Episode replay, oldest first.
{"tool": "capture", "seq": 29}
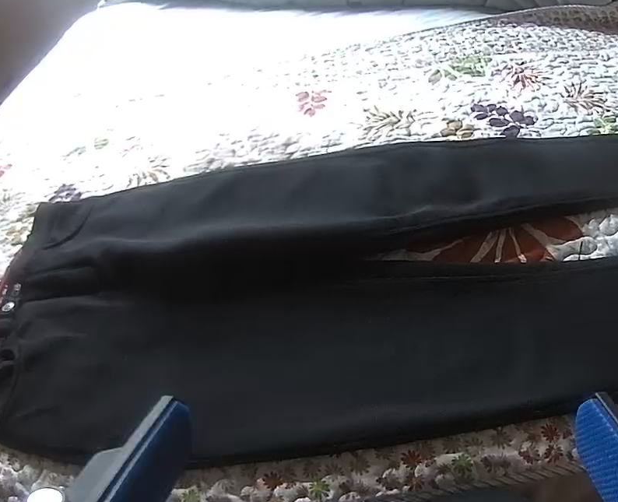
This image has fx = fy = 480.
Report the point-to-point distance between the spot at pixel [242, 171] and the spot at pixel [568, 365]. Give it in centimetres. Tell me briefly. Straight line: 41.4 cm.
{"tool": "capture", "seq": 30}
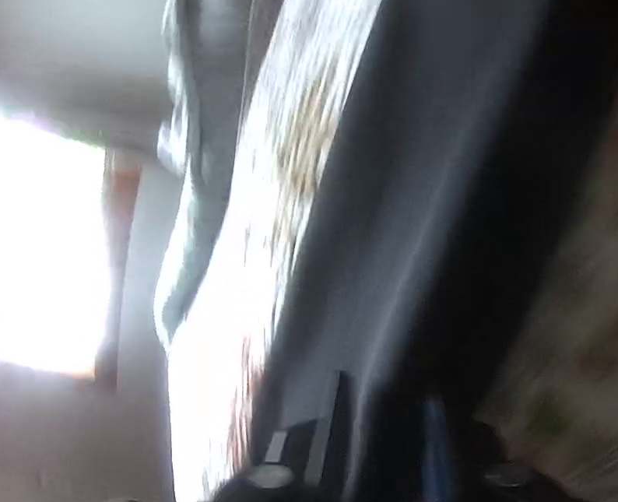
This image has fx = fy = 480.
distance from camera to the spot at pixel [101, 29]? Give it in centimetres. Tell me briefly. 189.6 cm from the camera.
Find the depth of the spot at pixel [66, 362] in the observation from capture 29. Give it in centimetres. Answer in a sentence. It's about 39.3 cm away.
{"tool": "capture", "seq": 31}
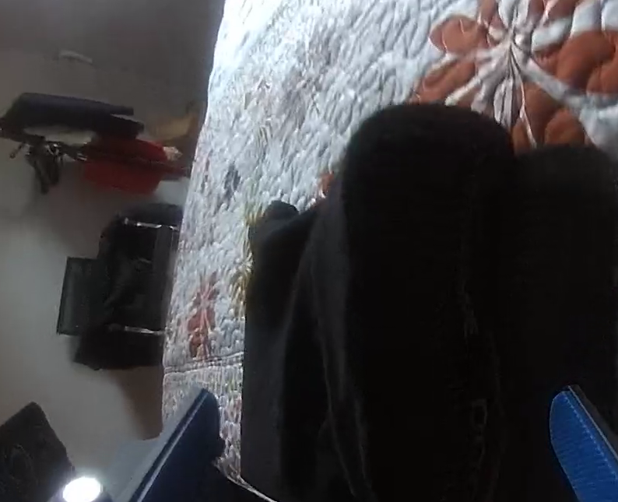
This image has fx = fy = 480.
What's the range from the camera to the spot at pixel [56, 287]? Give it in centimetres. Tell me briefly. 238.0 cm.
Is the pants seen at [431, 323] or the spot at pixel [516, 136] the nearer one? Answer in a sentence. The pants seen at [431, 323] are in front.
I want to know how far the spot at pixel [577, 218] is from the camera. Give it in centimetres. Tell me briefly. About 11.6 cm from the camera.
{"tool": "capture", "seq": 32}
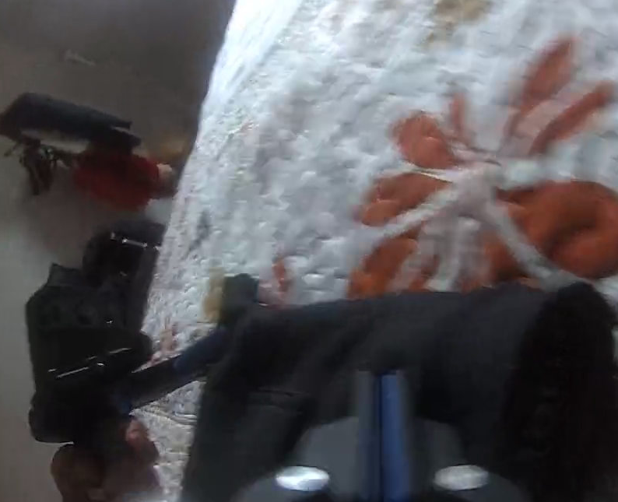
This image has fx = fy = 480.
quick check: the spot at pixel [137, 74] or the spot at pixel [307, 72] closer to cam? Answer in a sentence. The spot at pixel [307, 72] is closer.
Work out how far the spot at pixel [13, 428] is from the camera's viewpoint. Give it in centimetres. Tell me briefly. Approximately 202.2 cm.
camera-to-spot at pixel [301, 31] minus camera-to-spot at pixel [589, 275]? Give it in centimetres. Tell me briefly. By about 37.9 cm.
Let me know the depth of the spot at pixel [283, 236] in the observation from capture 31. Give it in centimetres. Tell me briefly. 33.6 cm from the camera.
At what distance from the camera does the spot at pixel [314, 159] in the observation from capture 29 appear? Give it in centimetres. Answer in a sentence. It's 55.0 cm away.
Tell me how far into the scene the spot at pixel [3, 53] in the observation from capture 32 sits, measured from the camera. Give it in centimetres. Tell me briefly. About 237.3 cm from the camera.
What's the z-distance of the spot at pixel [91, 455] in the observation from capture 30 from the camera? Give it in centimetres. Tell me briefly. Somewhere near 269.3 cm.
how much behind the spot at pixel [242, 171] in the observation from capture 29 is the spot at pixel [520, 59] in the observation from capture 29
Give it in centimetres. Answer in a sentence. The spot at pixel [520, 59] in the observation from capture 29 is farther by 10.4 cm.
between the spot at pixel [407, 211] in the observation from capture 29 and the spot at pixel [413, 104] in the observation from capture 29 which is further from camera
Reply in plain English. The spot at pixel [413, 104] in the observation from capture 29, by depth.
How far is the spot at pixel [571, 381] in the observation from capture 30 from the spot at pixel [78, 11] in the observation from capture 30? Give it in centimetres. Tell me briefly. Looks like 241.0 cm.
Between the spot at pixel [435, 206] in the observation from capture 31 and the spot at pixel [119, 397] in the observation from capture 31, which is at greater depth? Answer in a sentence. It would be the spot at pixel [119, 397] in the observation from capture 31.
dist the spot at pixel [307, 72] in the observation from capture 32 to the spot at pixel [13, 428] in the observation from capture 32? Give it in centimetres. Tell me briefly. Looks like 250.7 cm.
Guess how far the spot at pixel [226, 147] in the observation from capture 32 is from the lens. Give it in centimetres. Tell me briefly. Looks like 67.9 cm.
